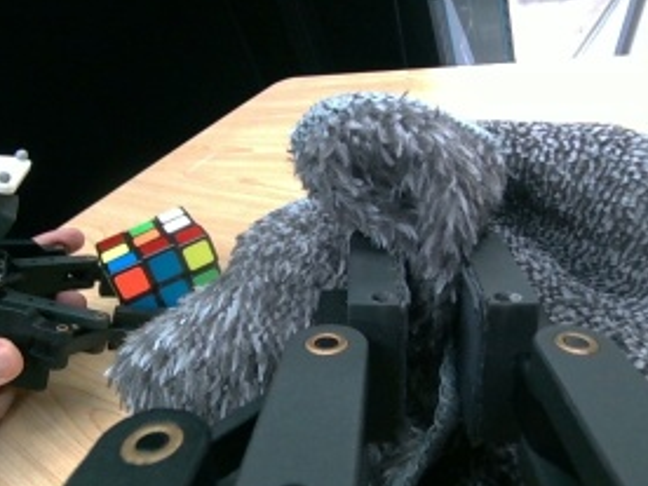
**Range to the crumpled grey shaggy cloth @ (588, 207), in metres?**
The crumpled grey shaggy cloth @ (588, 207) sits about 0.10 metres away.

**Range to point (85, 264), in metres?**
Point (85, 264) sits about 0.33 metres away.

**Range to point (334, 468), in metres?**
Point (334, 468) sits about 0.05 metres away.

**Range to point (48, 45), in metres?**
Point (48, 45) sits about 1.01 metres away.

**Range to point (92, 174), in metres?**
Point (92, 174) sits about 1.09 metres away.

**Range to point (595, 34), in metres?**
Point (595, 34) sits about 2.14 metres away.

